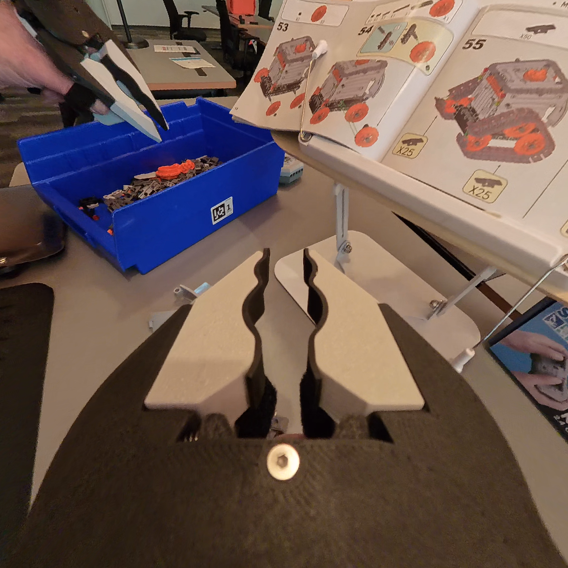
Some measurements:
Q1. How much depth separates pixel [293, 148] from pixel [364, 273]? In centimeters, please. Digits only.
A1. 11

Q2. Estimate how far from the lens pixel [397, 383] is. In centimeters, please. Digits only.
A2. 7

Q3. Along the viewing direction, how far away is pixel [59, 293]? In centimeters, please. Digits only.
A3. 31

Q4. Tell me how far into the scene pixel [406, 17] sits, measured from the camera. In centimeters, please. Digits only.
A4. 19

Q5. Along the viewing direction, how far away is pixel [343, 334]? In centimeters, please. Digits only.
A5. 8

